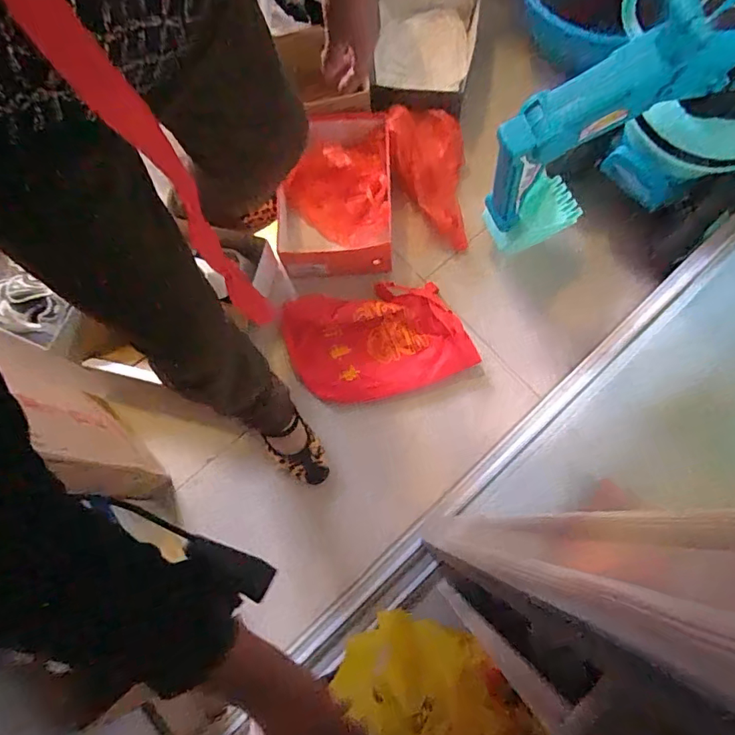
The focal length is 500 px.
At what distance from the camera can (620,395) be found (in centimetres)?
116.9

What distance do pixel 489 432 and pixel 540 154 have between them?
494 millimetres

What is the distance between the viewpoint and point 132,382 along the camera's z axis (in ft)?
3.244

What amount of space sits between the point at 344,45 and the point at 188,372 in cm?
41.6

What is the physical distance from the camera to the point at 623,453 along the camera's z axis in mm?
1081

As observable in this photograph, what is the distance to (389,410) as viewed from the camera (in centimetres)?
102.5

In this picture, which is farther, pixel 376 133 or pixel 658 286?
pixel 376 133

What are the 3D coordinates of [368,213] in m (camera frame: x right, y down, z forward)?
(0.002, -0.308, 1.041)

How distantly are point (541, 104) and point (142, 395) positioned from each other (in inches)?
33.57

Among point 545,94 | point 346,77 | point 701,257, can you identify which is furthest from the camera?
point 701,257

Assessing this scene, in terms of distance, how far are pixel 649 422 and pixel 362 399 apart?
0.653 m

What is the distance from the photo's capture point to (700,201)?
2.902 feet

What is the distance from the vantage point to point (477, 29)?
1151 millimetres

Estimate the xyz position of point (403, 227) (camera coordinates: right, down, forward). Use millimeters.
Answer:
(77, -293, 1084)

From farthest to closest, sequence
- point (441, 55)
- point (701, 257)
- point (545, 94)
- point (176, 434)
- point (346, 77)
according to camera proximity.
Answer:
point (441, 55)
point (176, 434)
point (701, 257)
point (545, 94)
point (346, 77)

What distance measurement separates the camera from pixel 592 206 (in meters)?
1.056

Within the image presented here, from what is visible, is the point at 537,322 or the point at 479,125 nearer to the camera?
the point at 537,322

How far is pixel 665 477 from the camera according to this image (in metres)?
0.991

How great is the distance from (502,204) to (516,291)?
23.0 centimetres

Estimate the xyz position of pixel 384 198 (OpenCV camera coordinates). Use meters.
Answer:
(0.034, -0.334, 1.028)

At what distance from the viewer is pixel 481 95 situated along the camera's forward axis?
1.246m

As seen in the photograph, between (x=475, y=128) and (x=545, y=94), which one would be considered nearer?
(x=545, y=94)

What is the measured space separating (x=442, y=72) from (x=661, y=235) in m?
0.604
